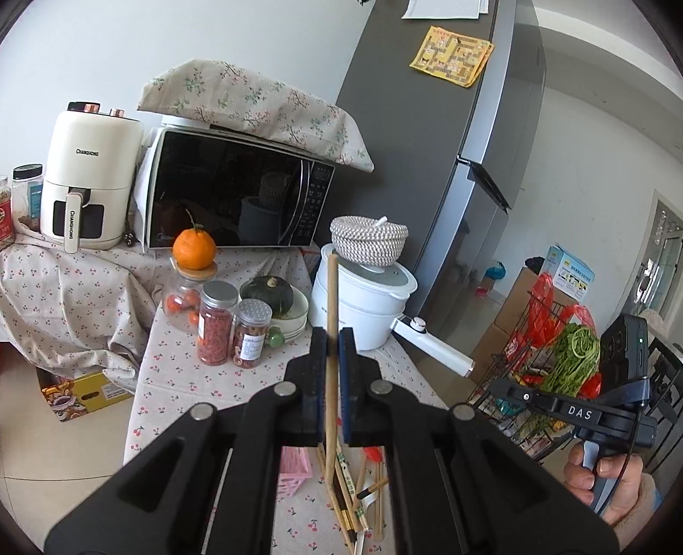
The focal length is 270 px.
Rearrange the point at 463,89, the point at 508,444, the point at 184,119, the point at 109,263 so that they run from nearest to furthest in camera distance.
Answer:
the point at 508,444
the point at 184,119
the point at 109,263
the point at 463,89

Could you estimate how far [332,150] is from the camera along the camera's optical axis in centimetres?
60.8

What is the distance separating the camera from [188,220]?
1.583 feet

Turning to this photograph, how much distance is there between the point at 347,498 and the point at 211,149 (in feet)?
2.06

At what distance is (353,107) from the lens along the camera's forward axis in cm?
82.5

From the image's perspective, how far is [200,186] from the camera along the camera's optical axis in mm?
463

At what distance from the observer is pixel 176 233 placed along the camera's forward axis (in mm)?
473

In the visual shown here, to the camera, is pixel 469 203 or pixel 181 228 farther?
pixel 469 203

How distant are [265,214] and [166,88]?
0.38 m

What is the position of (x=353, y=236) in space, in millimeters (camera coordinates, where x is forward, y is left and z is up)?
(546, -25, 85)

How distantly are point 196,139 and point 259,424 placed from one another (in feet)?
1.69

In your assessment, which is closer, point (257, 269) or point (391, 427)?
point (391, 427)

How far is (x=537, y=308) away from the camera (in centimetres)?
49.4

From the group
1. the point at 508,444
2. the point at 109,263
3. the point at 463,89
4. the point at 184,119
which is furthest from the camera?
the point at 463,89

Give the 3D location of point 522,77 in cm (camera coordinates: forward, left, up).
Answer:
(56.6, -63.8, 67.9)

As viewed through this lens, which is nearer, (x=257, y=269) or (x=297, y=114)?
(x=297, y=114)

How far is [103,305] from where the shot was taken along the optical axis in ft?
1.32

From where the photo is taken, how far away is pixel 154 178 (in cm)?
38.5

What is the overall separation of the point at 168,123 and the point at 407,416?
0.57m

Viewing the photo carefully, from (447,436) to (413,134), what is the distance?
808 millimetres

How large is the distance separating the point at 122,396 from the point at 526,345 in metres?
1.02

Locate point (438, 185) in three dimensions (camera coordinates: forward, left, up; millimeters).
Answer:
(671, -268, 248)

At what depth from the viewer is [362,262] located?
56.4 cm
